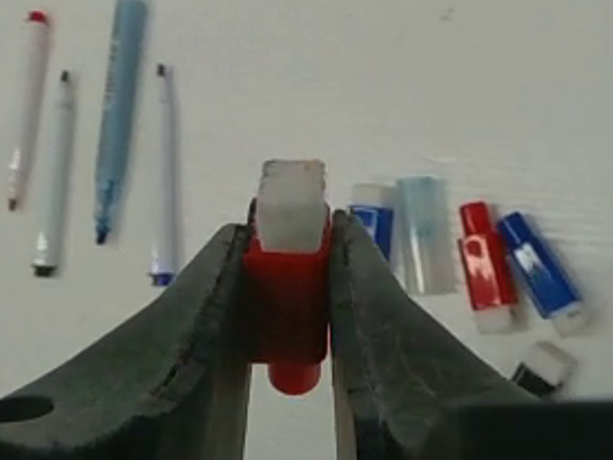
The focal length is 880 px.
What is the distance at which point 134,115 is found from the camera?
35.8 cm

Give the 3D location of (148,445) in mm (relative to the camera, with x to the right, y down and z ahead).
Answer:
(-11, 14, 62)

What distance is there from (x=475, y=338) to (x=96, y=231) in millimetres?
159

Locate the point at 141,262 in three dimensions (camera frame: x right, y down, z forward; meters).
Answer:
(-0.065, 0.012, 0.353)

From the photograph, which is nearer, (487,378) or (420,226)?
(487,378)

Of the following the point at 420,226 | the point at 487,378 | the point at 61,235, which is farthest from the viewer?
the point at 61,235

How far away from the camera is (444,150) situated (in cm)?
29.6

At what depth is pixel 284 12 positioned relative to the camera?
0.33 meters

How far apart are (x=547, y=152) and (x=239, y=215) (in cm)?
11.7

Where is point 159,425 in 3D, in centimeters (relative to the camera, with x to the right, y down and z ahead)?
(-1.1, 1.4, 6.9)

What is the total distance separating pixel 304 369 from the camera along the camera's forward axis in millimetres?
138

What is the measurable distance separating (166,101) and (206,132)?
23mm

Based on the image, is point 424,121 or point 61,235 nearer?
point 424,121

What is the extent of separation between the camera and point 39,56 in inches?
15.18

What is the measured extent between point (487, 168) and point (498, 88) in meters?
0.03

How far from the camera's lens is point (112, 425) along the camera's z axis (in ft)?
0.23

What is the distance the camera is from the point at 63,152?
1.226ft

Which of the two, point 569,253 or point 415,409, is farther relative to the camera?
point 569,253

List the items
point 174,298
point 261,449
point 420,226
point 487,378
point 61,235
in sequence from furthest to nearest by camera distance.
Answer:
point 61,235 → point 261,449 → point 420,226 → point 174,298 → point 487,378

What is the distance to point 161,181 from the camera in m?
0.35

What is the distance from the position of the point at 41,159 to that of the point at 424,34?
0.18m

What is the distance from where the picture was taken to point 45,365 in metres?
0.37

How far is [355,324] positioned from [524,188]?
0.20 meters
